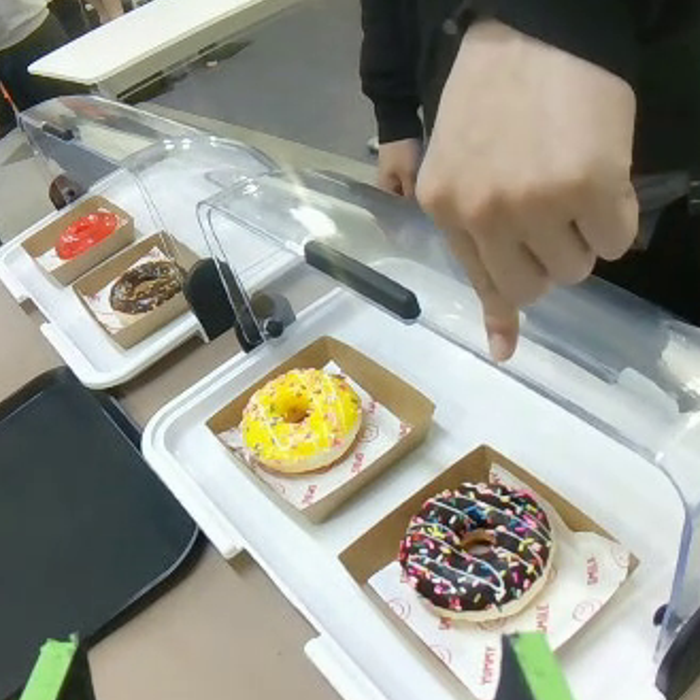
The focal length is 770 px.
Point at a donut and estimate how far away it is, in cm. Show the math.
Location: (473, 554)
Edge pixels: (401, 552), (552, 552)
Size in pixels = 552 - 401 = 151 px
True size ≈ 9.2 cm
Depth = focal length * true size / size in pixels = 770 * 9.2 / 151 = 46.9 cm
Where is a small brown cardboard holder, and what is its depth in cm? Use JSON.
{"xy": [371, 377], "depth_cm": 59.9}
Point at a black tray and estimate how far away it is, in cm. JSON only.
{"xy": [35, 528], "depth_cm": 65.5}
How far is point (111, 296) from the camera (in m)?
0.821
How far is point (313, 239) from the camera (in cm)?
45.8
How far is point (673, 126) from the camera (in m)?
0.574
